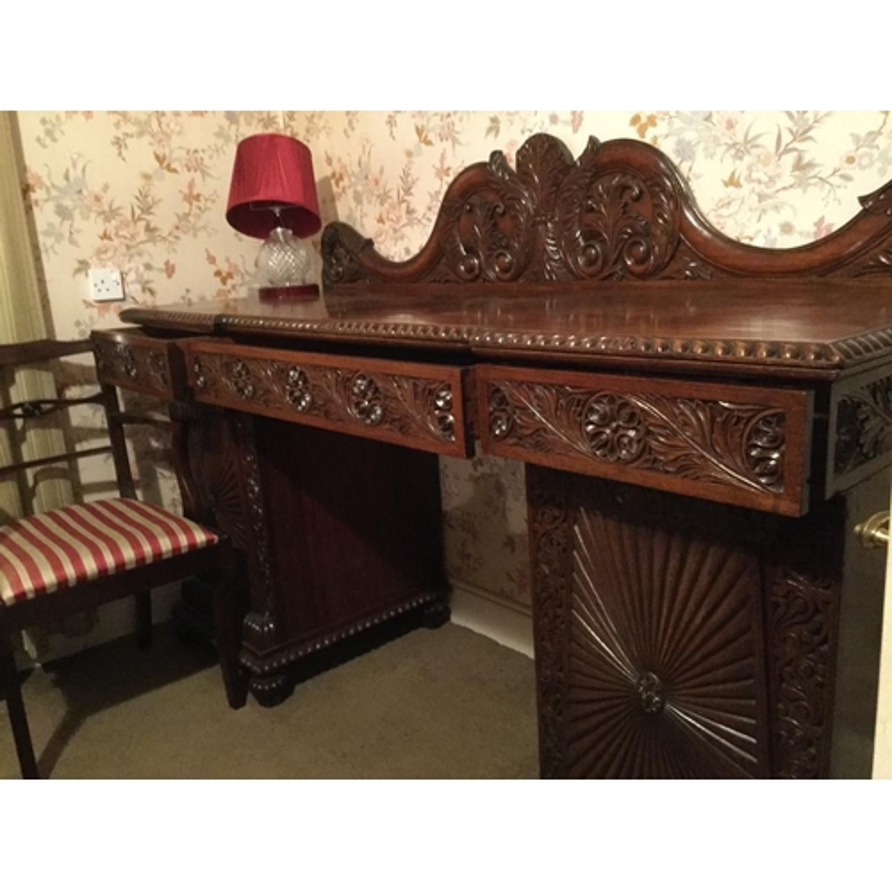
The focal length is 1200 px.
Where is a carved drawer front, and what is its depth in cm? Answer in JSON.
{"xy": [655, 434], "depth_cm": 155.7}
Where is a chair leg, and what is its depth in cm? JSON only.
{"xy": [229, 628], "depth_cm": 259.8}
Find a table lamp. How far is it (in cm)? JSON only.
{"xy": [277, 211], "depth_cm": 293.9}
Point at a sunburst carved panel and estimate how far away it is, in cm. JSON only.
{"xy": [644, 641], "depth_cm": 186.0}
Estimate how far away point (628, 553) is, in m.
1.856
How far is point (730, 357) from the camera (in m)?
1.468
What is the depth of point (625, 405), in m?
1.577
